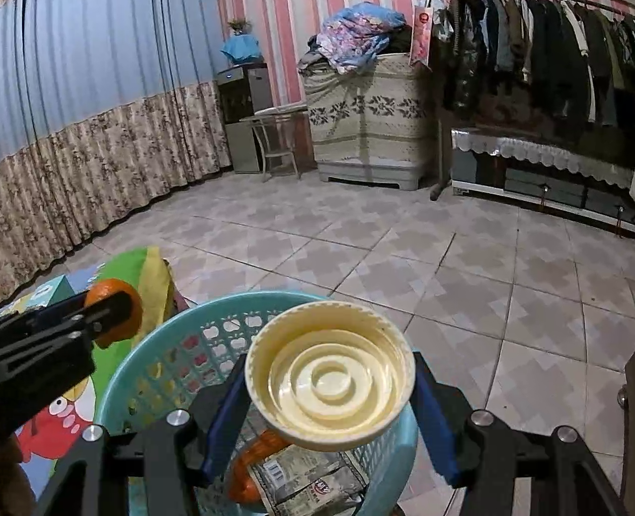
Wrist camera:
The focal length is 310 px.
Query: Estimate the distance from the camera to the cream lid @ 330,381. Measure in mm. Number only.
Result: 102
Query: What distance separates the spot at 502,191 from the cream lid @ 330,381? Measure in mm. Number only.
Result: 1848
Query: What's the distance to the spot at 372,378 from the camera position? Measure in mm. Number only.
Result: 102
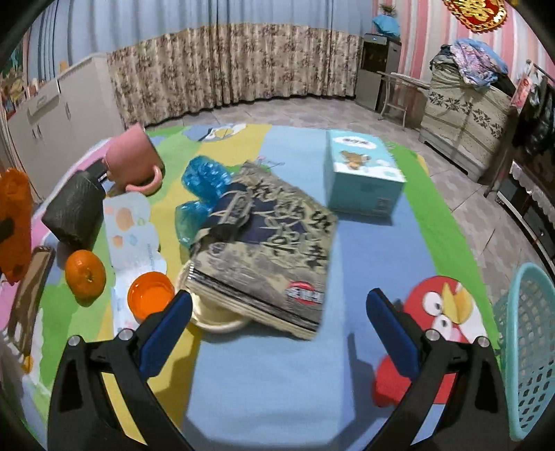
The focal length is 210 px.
Query: Estimate the distance from the camera to the spot at 299,302. Measure in mm. Number only.
Result: 128
Query: What distance separates the orange cap @ 150,295 from the book @ 267,243? Measure in mm. Number only.
Result: 100
Query: What's the distance to the spot at 297,369 from the camera position? Measure in mm. Number only.
Result: 111
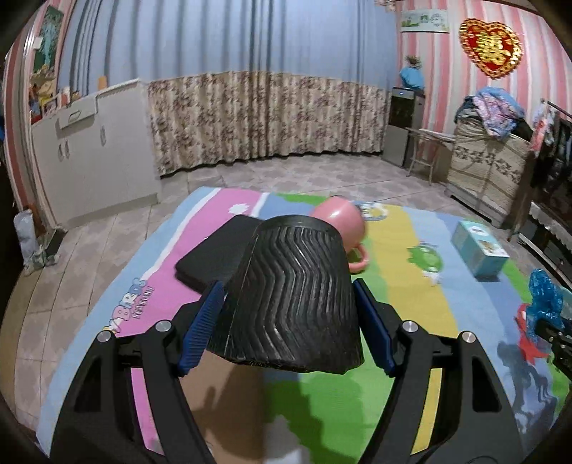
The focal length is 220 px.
Query: Estimate the distance from the camera to the tiled floor @ 286,175. Measure in mm. Number only.
Result: 1929
Query: What distance separates the spot at 140,186 from the patterned curtain @ 265,118? Measure in mm. Number only.
Result: 1372
Query: What's the distance to the spot at 122,185 from the camera position? Measure in mm. Number only.
Result: 1247
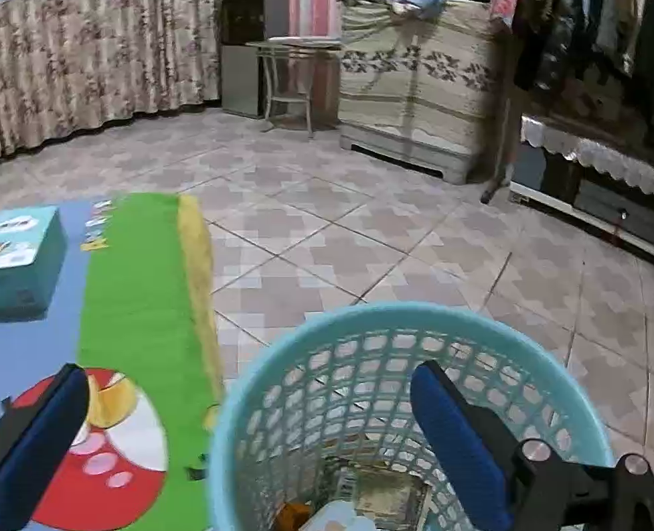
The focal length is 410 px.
Query: Estimate the distance from the camera to the spot at 58,405. Measure in mm. Number only.
Result: 79
Query: What distance separates the spot at 562,195 from the spot at 369,69? Measure in mm. Number only.
Result: 1105
Query: What's the distance to the spot at 266,134 from the camera position? Measure in mm. Number only.
Result: 2334
